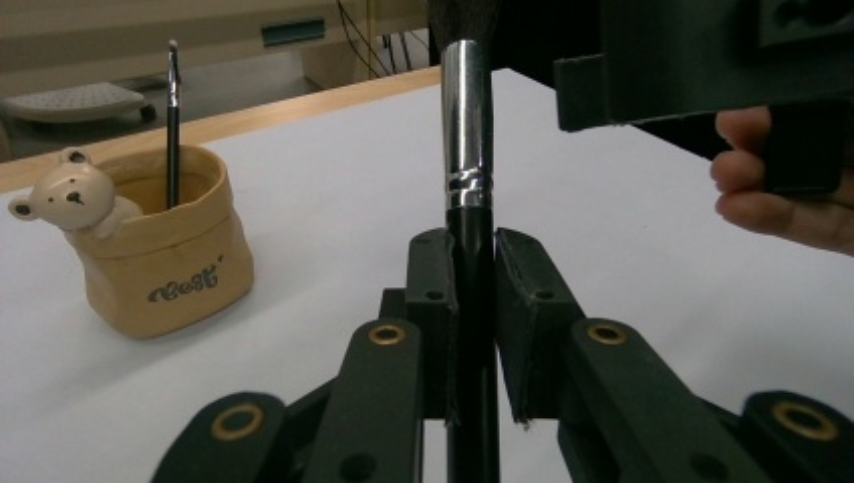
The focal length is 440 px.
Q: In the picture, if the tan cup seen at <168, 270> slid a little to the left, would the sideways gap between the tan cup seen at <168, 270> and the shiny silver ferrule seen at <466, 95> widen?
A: Yes
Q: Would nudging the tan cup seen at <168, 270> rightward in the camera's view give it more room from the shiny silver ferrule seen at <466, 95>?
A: No
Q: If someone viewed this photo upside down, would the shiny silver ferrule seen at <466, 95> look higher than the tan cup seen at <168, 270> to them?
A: No
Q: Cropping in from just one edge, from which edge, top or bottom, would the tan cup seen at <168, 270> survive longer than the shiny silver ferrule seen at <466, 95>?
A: Top
